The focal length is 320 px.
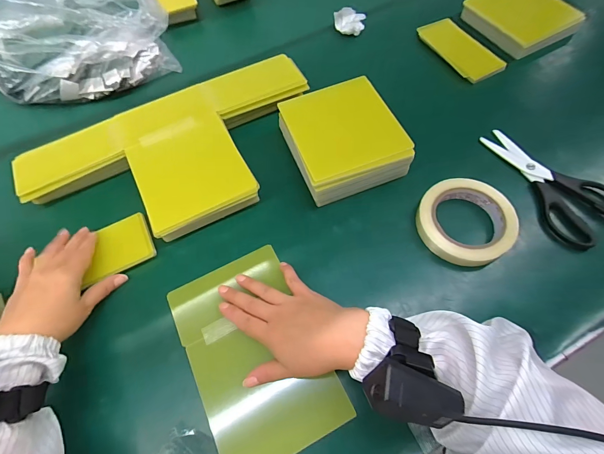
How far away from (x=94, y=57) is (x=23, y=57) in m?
0.140

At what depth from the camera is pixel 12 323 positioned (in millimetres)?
299

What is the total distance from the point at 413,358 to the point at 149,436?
27.2cm

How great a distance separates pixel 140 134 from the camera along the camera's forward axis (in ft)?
1.446

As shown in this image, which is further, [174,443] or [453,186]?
[453,186]

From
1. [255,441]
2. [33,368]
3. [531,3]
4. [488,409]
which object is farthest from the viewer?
[531,3]

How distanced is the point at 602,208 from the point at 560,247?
0.242ft

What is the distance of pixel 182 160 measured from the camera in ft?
1.378

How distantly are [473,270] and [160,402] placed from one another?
0.375 m

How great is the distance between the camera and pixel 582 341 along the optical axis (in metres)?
0.332

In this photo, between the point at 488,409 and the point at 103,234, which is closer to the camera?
the point at 488,409

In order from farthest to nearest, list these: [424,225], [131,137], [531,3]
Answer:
[531,3] > [131,137] > [424,225]

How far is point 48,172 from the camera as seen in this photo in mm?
430

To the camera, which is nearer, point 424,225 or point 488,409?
point 488,409

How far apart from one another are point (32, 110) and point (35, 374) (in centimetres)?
48.2

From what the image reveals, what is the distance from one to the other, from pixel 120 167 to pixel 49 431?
31.5 cm

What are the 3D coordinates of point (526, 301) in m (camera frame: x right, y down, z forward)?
(0.252, 0.084, 0.356)

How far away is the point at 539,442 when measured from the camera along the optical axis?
0.761 feet

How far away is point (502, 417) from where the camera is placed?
246 mm

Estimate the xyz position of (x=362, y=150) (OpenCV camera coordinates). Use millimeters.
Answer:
(80, -101, 419)

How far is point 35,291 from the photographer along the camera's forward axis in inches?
12.58

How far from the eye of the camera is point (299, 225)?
414mm

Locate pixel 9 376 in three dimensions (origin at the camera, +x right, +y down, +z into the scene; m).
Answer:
(-0.249, 0.127, 0.270)
